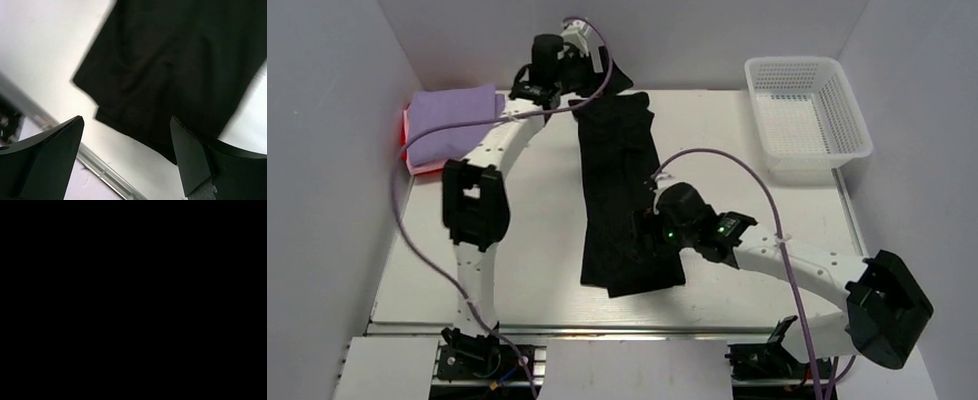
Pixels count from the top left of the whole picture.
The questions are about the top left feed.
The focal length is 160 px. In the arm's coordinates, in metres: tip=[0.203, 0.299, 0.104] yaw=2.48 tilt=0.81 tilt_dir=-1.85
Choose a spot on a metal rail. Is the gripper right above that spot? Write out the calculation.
Metal rail: at (105, 172)
Where the gripper would land: (151, 106)
Gap right in the image ≈ -0.082 m
Gap up in the image ≈ -0.124 m
Image right, in the arm's axes = (cos(yaw), sin(yaw)) = (cos(2.48), sin(2.48)) = (-0.789, 0.614)
Image up, in the arm's axes = (-sin(yaw), cos(yaw)) = (-0.614, -0.789)
Move = gap right × image right + gap up × image up = -0.082 × (-0.789, 0.614) + (-0.124) × (-0.614, -0.789) = (0.141, 0.047) m
Goal = tip + move = (0.203, 0.299) + (0.141, 0.047) = (0.344, 0.346) m
Length of the move = √(0.141² + 0.047²) = 0.149 m
Lined up (within 0.02 m)? 0.149 ≥ 0.02, so no
